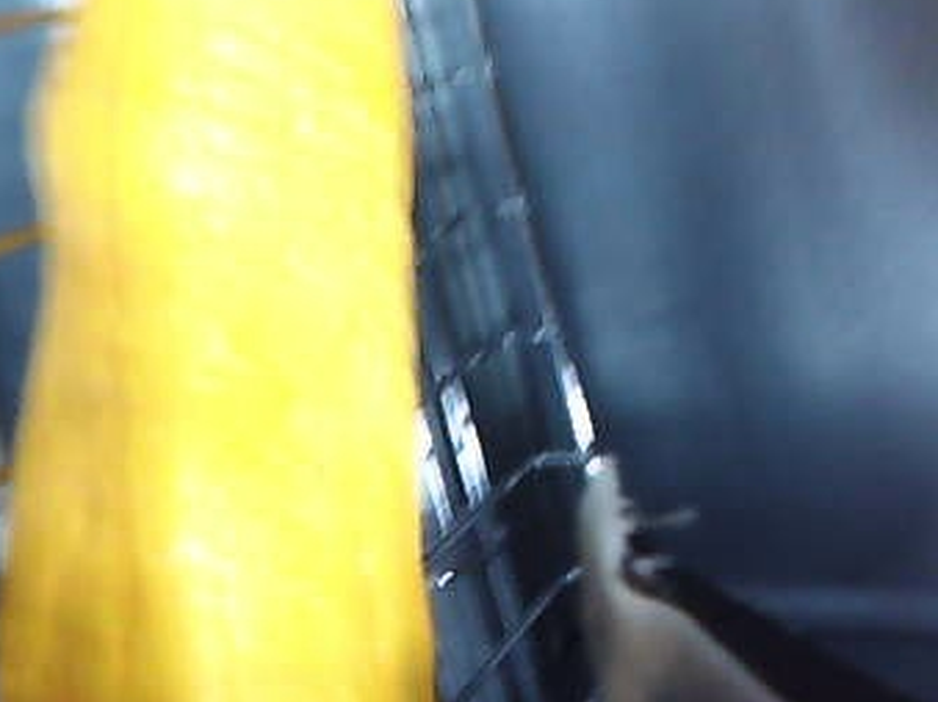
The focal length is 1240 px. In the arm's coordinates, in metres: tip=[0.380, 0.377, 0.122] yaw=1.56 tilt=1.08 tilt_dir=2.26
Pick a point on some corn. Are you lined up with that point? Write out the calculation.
Corn: at (211, 449)
Spot straight below the gripper: (300, 546)
Offset right in the image ≈ -0.023 m
Offset up in the image ≈ 0.008 m
Image right, in the arm's axes = (cos(yaw), sin(yaw)) = (cos(1.56), sin(1.56)) = (0.011, 1.000)
Image up, in the arm's axes = (-sin(yaw), cos(yaw)) = (-1.000, 0.011)
Move = offset right × image right + offset up × image up = -0.023 × (0.011, 1.000) + 0.008 × (-1.000, 0.011) = (-0.008, -0.023) m
New position = tip + move = (0.380, 0.377) + (-0.008, -0.023) = (0.372, 0.354) m
Length of the move = √((-0.008)² + (-0.023)²) = 0.024 m
Lined up (within 0.02 m)? 0.024 ≥ 0.02, so no
